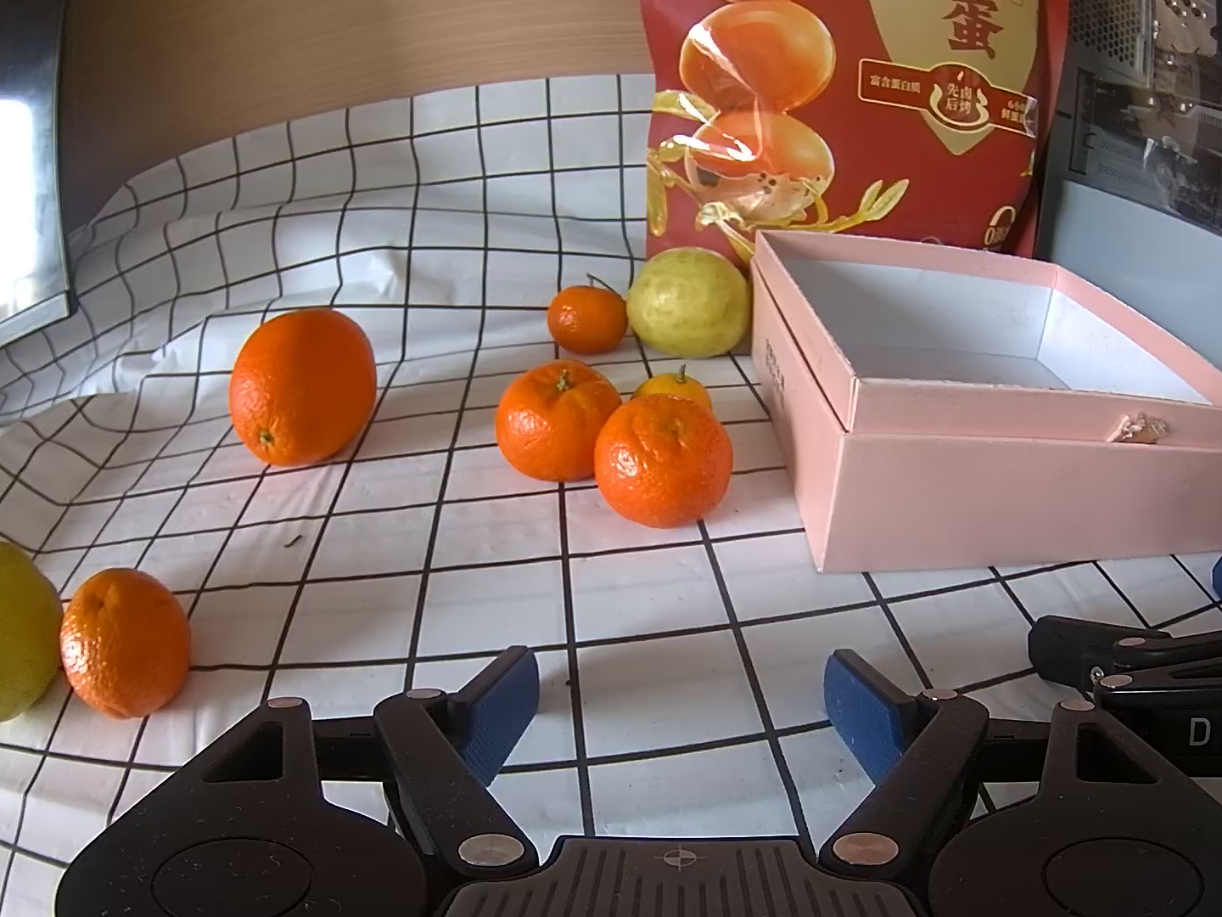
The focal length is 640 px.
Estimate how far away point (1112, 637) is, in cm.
13.2
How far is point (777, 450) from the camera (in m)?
0.265
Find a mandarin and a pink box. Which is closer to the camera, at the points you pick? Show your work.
Mandarin: at (664, 455), depth ≈ 20.1 cm
Pink box: at (951, 394), depth ≈ 16.3 cm
Depths: 16.3 < 20.1
Closer to the camera: pink box
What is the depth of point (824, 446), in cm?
19.2
